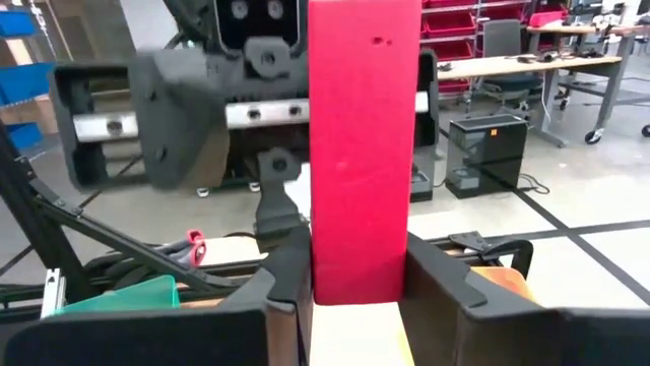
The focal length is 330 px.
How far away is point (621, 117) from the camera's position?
349.8cm

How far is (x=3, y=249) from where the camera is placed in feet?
7.628

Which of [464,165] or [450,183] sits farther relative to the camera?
[450,183]

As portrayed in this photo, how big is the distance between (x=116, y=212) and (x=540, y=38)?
4.515 m

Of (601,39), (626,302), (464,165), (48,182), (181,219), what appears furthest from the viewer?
(48,182)

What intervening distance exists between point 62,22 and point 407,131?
5548mm

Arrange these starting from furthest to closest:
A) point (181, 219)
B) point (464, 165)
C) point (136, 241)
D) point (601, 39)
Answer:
1. point (601, 39)
2. point (181, 219)
3. point (464, 165)
4. point (136, 241)

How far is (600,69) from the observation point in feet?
9.273

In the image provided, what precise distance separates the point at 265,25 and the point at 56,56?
4.978 meters

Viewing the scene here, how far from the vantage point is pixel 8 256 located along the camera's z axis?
2241 mm

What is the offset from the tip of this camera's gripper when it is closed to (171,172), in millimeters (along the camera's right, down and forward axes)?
(-76, -24, 28)

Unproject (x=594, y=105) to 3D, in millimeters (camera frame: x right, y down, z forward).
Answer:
(3167, -939, 3828)

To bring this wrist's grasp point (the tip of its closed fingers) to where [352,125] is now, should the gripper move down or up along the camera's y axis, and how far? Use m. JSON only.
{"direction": "up", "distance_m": 0.032}

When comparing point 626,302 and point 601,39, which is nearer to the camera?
point 626,302

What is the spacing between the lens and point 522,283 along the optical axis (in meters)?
0.487

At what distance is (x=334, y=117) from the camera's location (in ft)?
0.252

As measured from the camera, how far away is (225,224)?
2.424 m

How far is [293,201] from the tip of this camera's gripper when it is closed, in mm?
420

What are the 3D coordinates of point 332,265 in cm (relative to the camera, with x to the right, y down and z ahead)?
(0.2, 2.1, 8.6)

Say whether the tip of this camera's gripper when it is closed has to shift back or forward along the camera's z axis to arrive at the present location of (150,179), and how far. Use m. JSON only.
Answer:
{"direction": "forward", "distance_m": 0.030}

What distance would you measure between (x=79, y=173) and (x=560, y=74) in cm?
423.3

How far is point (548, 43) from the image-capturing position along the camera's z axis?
3.522 m

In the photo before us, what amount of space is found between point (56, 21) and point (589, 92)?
19.648 feet

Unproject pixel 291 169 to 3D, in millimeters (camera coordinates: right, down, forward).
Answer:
(-18, -9, 179)

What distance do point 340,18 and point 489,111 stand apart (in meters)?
4.183

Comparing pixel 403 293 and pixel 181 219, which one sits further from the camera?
pixel 181 219

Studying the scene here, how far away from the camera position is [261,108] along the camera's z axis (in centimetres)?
15.9
